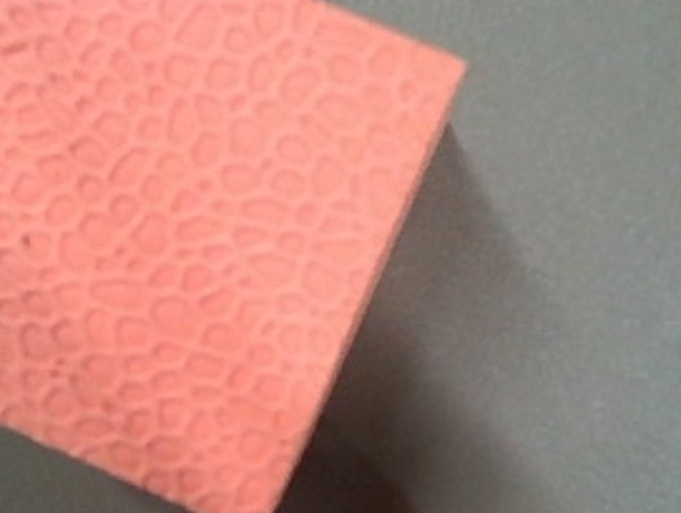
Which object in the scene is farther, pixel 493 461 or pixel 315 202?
pixel 493 461

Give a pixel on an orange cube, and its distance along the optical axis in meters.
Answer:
(149, 209), 0.114 meters

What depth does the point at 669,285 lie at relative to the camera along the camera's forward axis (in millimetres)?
171

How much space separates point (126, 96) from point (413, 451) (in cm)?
9.0

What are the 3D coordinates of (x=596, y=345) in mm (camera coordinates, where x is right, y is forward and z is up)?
(45, 172, -16)

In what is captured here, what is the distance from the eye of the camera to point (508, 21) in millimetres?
171

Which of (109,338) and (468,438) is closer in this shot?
(109,338)

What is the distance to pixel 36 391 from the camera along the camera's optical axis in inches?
4.57

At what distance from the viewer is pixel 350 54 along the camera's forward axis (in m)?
0.112

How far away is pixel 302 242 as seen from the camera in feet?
0.371

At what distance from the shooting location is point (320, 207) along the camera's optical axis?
0.113 metres

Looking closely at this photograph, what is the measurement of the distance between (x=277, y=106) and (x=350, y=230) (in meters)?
0.016

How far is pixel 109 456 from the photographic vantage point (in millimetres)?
116

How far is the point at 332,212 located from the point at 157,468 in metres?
0.037

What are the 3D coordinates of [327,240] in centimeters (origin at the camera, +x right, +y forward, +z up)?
(-0.2, 11.3, 0.2)

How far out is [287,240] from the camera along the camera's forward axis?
11.3 cm
